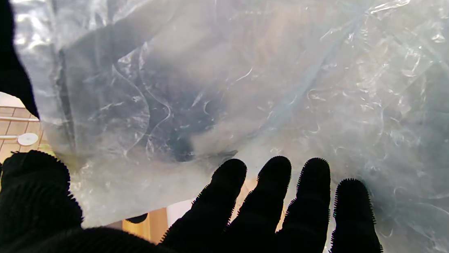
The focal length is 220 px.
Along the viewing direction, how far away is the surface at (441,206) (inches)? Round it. The depth of the surface at (441,206) is 4 inches.
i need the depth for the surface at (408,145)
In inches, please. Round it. The surface at (408,145) has a depth from the camera of 4 inches.
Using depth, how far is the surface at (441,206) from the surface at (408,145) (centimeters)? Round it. A string stretched from the surface at (441,206) to the surface at (408,145) would measure 3 centimeters.
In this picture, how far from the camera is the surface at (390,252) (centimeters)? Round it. The surface at (390,252) lies at roughly 12 centimeters from the camera.
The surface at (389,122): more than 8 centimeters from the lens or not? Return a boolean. True
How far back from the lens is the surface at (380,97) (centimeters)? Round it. Looking through the camera, the surface at (380,97) is about 12 centimeters away.
